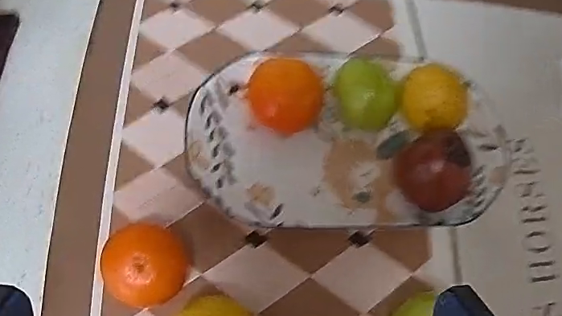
1. Rotate the picture so its right edge becomes the top. Is the orange near (144, 257) now above or below the green apple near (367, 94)?
A. below
B. above
A.
2. Within the frame, could more equal-width items be lined up side by side to the left of the green apple than to its right?
A. yes
B. no
A.
3. If this picture were projected onto a translucent screen, which side would the orange near (144, 257) be on for someone watching from behind it: left or right?
A. right
B. left
A.
